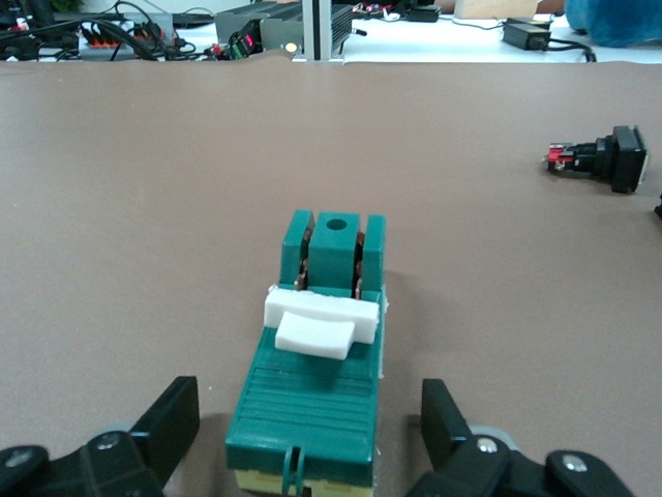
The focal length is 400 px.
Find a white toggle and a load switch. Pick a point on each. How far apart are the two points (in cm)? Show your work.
White toggle: at (314, 326), depth ≈ 12.9 cm
Load switch: at (310, 404), depth ≈ 12.3 cm
Difference across the image ≈ 2.3 cm
Depth difference = 12.9 - 12.3 = 0.6 cm
Straight-line distance = √(difference across the image² + depth difference²) = √(2.3² + 0.6²) = 2.4 cm
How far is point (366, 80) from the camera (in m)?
0.545
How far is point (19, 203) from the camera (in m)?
0.287
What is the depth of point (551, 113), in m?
0.431
